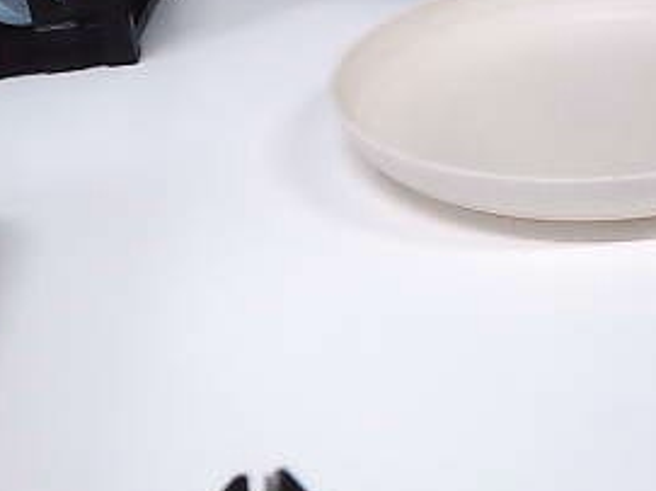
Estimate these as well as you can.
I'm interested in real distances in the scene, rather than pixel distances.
Give an estimate of the distance between the point at (x=291, y=175) and the point at (x=652, y=214). Answer: approximately 0.145 meters
Give an estimate of the distance between the point at (x=39, y=81) and the point at (x=216, y=330). Answer: approximately 0.267 meters
Give an estimate of the distance between the point at (x=482, y=286) and the point at (x=182, y=351). Answer: approximately 0.098 meters
I'd like the distance from the camera to the point at (x=182, y=351). Answer: approximately 0.343 meters
